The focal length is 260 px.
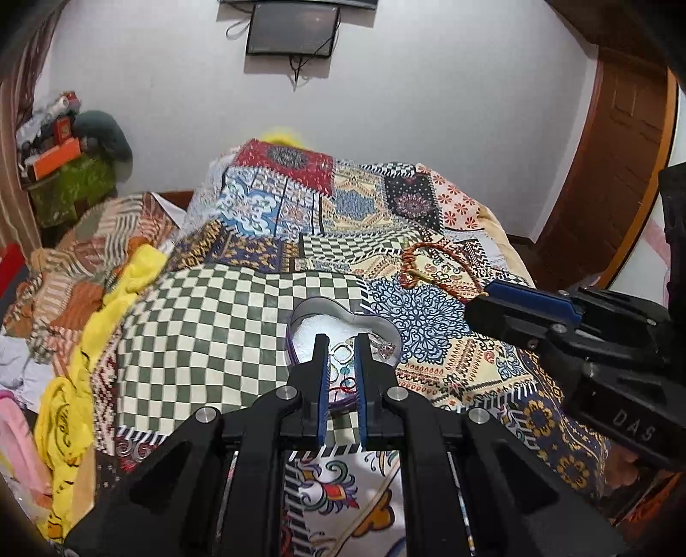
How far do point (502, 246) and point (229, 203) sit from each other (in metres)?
0.630

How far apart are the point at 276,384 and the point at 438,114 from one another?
1518 millimetres

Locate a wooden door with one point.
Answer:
[613, 170]

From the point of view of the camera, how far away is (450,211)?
64.5 centimetres

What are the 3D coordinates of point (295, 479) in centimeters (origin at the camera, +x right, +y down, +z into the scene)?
(-3.4, 14.5, 14.5)

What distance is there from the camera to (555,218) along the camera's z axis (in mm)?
1555

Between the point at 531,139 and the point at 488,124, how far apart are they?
42.2 cm

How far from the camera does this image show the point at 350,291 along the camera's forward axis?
0.285m

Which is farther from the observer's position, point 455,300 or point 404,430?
point 455,300

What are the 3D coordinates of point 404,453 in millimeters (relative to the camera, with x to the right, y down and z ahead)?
(17, 49, 60)

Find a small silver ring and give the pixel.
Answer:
[341, 352]

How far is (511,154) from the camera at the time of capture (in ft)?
4.527

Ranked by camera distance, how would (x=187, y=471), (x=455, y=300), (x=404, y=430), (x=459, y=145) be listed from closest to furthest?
(x=187, y=471)
(x=404, y=430)
(x=455, y=300)
(x=459, y=145)

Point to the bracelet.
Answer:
(432, 268)

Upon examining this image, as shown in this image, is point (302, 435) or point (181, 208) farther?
point (181, 208)

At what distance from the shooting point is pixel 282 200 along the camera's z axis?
493 millimetres

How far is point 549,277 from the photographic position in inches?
61.87

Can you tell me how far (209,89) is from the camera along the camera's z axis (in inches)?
36.98

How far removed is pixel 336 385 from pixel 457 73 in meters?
1.584

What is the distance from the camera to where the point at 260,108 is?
1.077 m

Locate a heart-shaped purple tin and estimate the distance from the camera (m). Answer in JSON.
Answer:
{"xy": [343, 317], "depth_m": 0.243}
